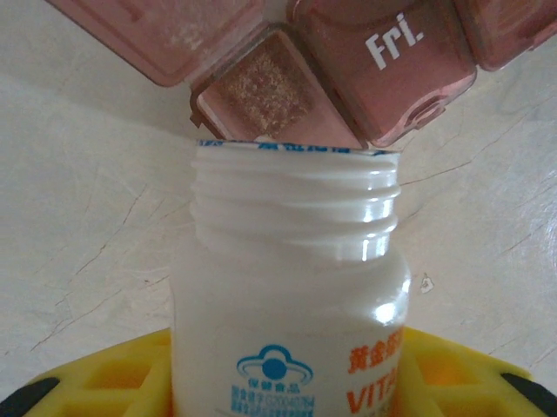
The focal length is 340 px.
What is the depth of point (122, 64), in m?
0.086
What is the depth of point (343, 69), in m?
0.072
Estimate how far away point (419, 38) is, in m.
0.070
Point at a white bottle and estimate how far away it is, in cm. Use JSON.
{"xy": [291, 281], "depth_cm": 5.2}
